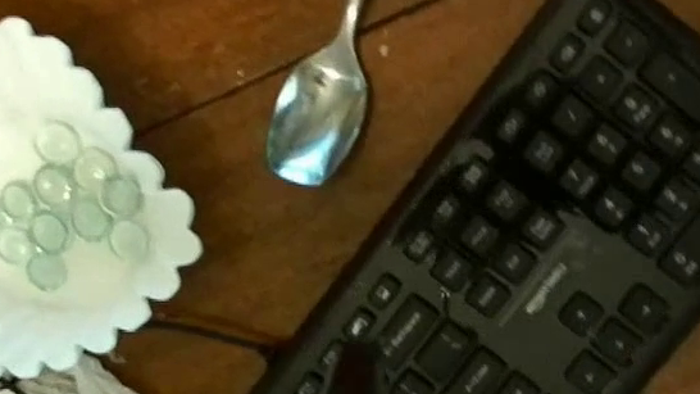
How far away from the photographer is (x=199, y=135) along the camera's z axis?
1.472 ft

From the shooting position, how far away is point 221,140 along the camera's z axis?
0.447m

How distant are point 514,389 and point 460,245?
0.068m

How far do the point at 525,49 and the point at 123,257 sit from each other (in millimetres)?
206

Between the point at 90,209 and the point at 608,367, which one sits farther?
the point at 90,209

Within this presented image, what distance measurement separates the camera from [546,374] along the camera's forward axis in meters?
0.406

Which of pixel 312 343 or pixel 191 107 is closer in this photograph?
pixel 312 343

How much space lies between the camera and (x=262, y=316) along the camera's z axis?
44.6 centimetres

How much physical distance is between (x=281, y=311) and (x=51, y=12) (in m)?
0.174

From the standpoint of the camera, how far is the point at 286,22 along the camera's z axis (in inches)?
17.25

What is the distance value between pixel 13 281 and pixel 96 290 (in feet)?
0.137

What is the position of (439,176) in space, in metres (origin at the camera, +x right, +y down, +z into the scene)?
(0.039, -0.009, 0.407)

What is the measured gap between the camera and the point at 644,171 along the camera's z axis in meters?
0.389

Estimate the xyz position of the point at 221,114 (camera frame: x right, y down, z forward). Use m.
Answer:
(-0.058, -0.037, 0.446)

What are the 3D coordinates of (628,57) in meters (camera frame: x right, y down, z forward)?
(0.117, -0.058, 0.389)

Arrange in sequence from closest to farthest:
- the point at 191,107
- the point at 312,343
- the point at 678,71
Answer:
the point at 678,71 → the point at 312,343 → the point at 191,107

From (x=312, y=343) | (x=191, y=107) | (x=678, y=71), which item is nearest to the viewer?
(x=678, y=71)

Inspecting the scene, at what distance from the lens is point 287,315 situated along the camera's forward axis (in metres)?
0.443

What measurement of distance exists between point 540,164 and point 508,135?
0.73 inches

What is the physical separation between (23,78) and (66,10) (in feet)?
0.136

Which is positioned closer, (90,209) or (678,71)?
(678,71)

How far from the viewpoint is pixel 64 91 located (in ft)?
1.424

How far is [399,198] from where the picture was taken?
415 millimetres
